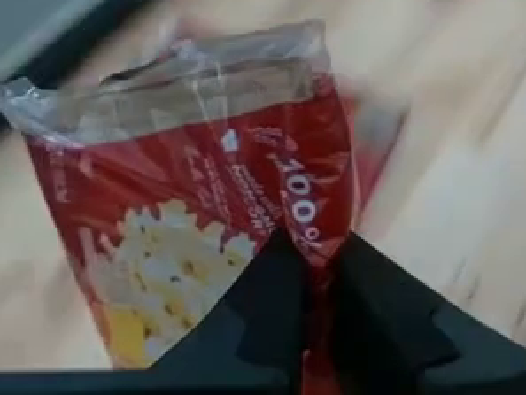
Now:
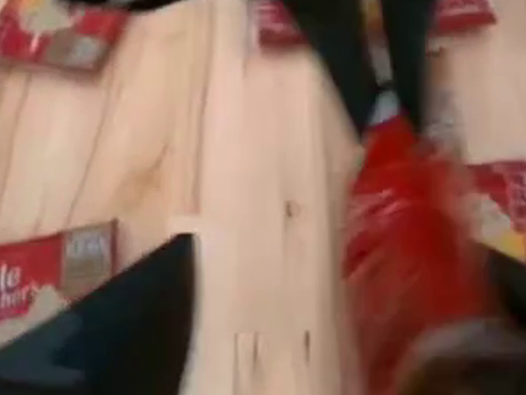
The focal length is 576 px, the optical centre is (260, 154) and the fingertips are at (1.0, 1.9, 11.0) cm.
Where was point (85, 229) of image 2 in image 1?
[381, 102]
